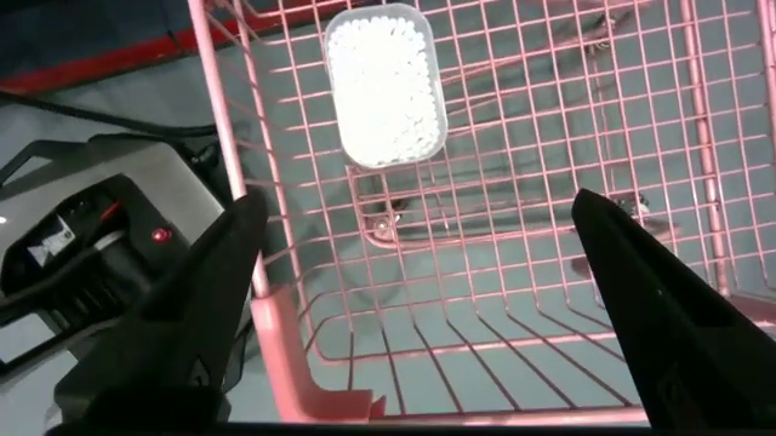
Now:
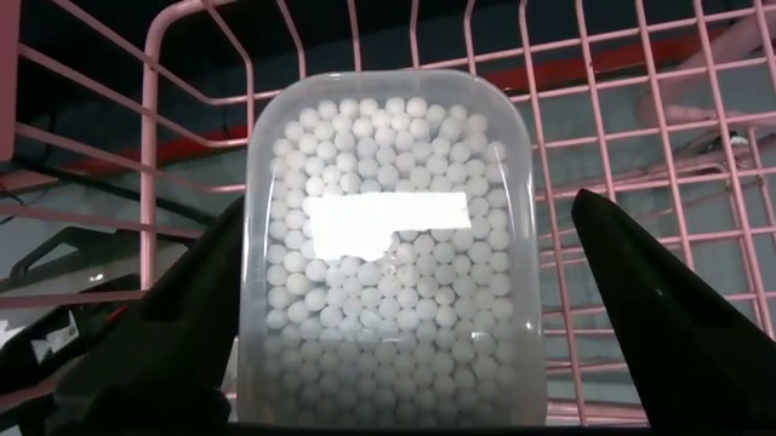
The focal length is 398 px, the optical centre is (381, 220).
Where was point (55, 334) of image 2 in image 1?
[51, 239]
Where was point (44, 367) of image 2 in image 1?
[46, 270]
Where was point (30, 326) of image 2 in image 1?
[24, 235]
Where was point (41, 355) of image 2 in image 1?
[42, 259]
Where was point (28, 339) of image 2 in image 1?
[24, 247]
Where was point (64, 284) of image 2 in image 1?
[47, 192]
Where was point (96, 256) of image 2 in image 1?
[72, 165]
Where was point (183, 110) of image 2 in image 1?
[120, 18]
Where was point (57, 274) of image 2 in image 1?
[39, 184]
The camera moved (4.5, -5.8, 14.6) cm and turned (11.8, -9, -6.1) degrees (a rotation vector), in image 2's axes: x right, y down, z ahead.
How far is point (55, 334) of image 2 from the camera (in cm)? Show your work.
In image 1: (51, 239)
Lens distortion: small
Without the rotation = (51, 239) rotated by (-11.8, 9, 6.1) degrees = (135, 287)
Disparity in x = 135 - 55 = 80 px
Pixels from centre = 135 - 381 = -246 px
Depth = (focal length * move right - pixels from centre * move ahead) / disparity = (398 * 4.5 - (-246) * 14.6) / 80 = (1791 - (-3591.6)) / 80 = 5382.6 / 80 = 67.3 cm
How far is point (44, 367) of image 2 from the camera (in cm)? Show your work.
In image 1: (46, 270)
Lens distortion: small
Without the rotation = (46, 270) rotated by (-11.8, 9, 6.1) degrees = (124, 315)
Disparity in x = 124 - 44 = 80 px
Pixels from centre = 124 - 381 = -257 px
Depth = (focal length * move right - pixels from centre * move ahead) / disparity = (398 * 4.5 - (-257) * 14.6) / 80 = (1791 - (-3752.2)) / 80 = 5543.2 / 80 = 69.3 cm
